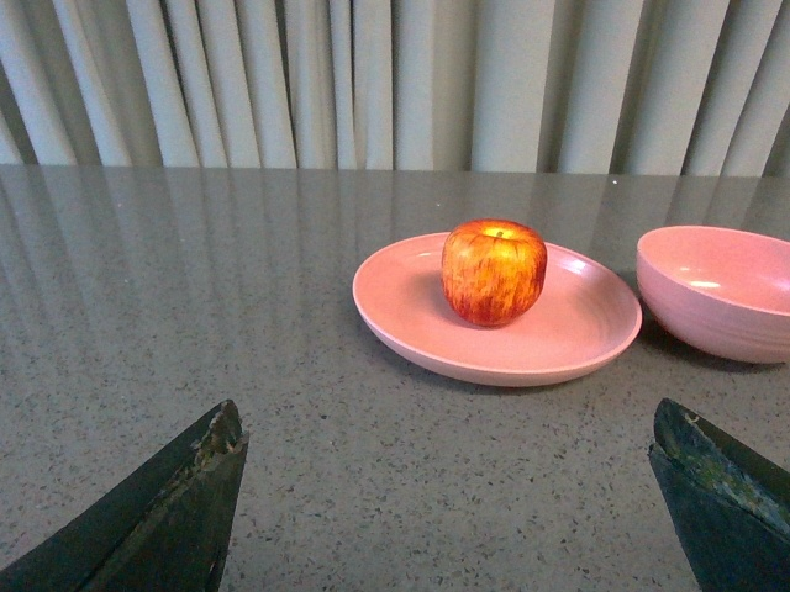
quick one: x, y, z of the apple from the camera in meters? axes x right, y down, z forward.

(0.061, -0.018, 0.302)

